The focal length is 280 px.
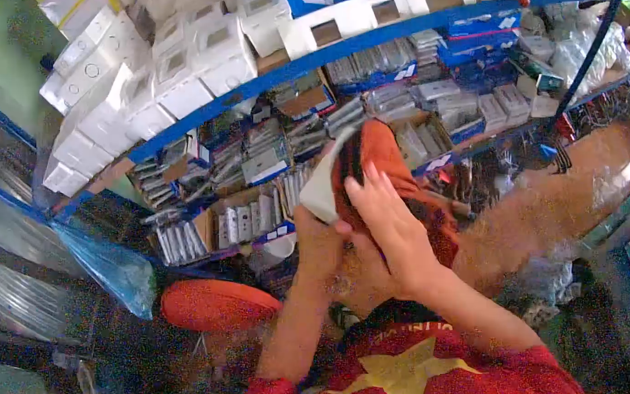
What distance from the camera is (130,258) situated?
69.1cm

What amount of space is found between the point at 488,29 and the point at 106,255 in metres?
1.377

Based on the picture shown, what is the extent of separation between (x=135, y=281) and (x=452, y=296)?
0.797m

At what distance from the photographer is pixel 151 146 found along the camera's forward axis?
42.4cm

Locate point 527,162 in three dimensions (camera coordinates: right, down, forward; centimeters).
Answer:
(106.6, -15.7, 111.5)

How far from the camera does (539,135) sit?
1099mm

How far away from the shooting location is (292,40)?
34.2cm

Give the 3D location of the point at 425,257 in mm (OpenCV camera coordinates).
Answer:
(110, 63, 265)

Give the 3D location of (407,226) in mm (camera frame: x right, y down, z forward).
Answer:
(88, 30, 260)

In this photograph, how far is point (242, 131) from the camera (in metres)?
0.930

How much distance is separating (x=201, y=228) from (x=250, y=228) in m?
0.164

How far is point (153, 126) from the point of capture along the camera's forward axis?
1.219ft

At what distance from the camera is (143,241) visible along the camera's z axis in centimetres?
76.8

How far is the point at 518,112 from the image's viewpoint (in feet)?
2.249

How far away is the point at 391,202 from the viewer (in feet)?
0.875

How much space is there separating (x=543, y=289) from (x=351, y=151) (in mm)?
1052
